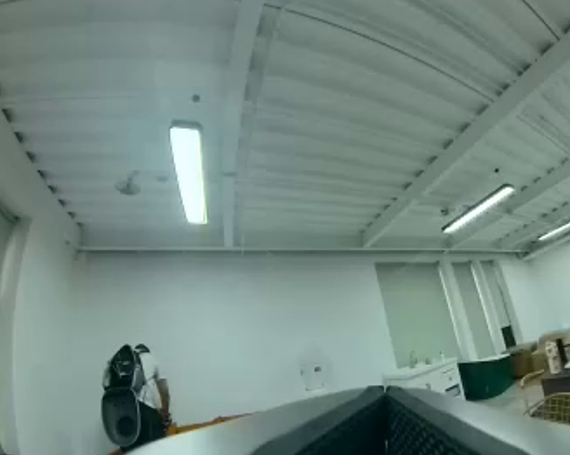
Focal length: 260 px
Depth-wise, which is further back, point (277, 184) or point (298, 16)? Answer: Point (277, 184), I'd say.
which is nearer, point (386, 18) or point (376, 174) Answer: point (386, 18)
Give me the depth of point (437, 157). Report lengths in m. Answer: About 2.32 meters.
